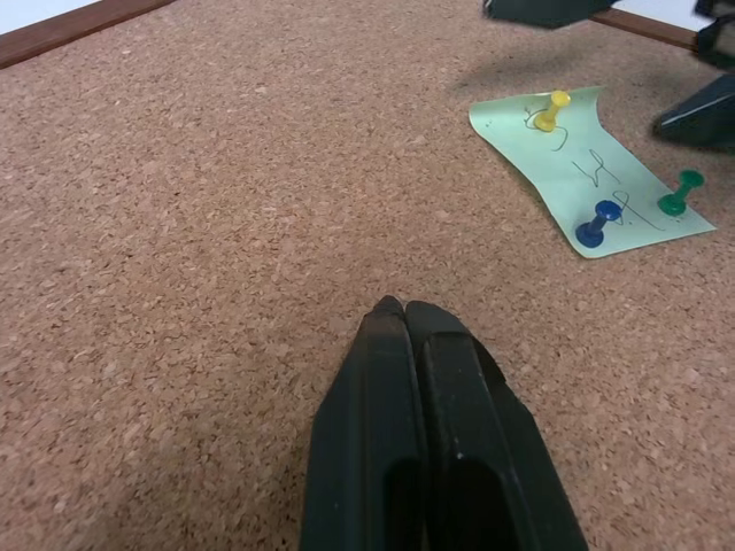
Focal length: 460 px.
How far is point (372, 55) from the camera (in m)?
0.187
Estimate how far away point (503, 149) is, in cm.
15.2
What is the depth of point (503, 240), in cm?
12.7
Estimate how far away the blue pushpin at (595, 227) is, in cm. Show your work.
True size ≈ 1.4 cm
Opposite edges: (582, 244), (615, 204)
Size in pixels = √((615 − 582)² + (244 − 204)²) = 52 px
Distance from the camera = focal length × true size ÷ size in pixels = 460 × 1.4 ÷ 52 = 12.4 cm
